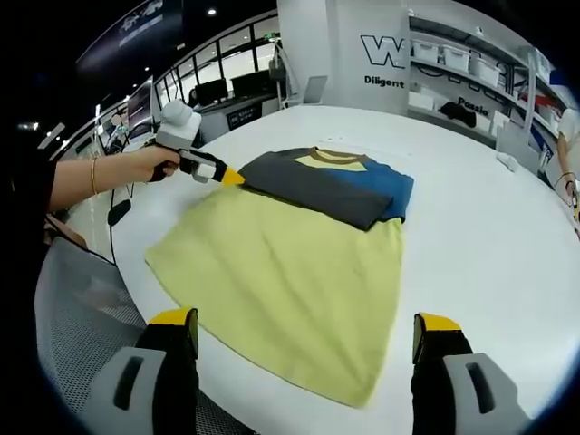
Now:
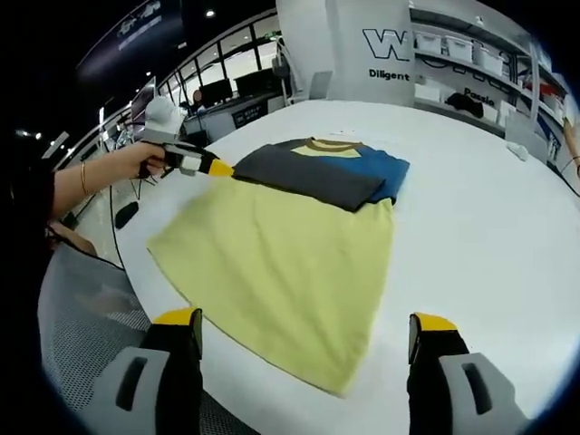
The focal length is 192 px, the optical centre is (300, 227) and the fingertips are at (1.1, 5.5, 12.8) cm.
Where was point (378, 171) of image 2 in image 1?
[386, 188]
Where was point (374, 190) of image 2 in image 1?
[384, 208]
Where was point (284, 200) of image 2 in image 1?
[292, 215]
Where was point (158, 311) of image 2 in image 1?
[154, 312]
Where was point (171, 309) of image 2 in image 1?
[167, 309]
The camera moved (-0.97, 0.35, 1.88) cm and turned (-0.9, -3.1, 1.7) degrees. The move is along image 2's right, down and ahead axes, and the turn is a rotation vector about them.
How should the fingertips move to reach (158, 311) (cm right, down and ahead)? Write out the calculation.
In image 1: (154, 312)
Lens distortion: too large to triangulate
Depth ≈ 18.2 cm
Right of the camera ≈ -18.8 cm
Down from the camera ≈ 11.1 cm
From the fingertips = (right, down, depth) − fingertips = (-18.8, 11.1, 18.2) − (1.1, 5.5, 12.8) = (-19.9, 5.6, 5.4) cm
Is that point where the fingertips would close? no
